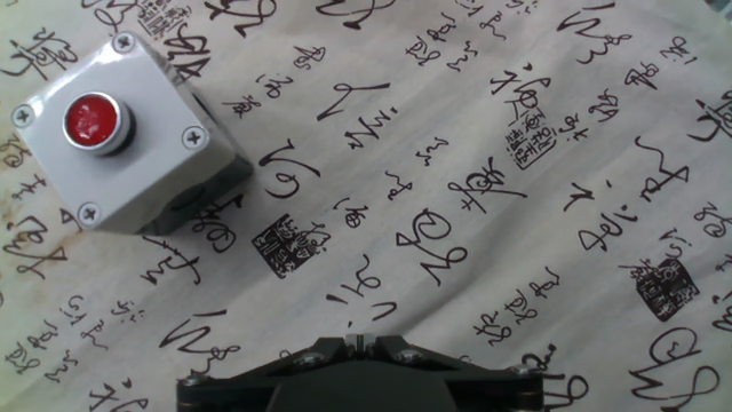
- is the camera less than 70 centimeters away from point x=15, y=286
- Yes
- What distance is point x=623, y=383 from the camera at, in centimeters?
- 30.5 centimeters
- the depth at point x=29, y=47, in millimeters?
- 336 millimeters
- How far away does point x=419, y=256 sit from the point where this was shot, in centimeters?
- 31.4 centimeters
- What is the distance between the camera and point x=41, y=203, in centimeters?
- 32.6 centimeters
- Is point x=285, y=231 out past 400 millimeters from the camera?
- No
